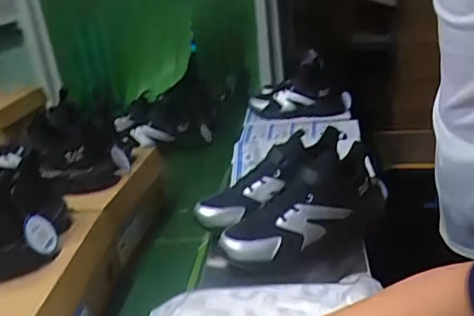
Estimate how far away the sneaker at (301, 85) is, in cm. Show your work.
Edge pixels: (249, 99), (351, 99)
Physical size parallel to the image plane ≈ 23.7 cm
Size in the image = 351 − 249 = 102 px
Focal length ≈ 520 px
Depth = focal length × physical size / size in the image = 520 × 23.7 / 102 = 120.8 cm
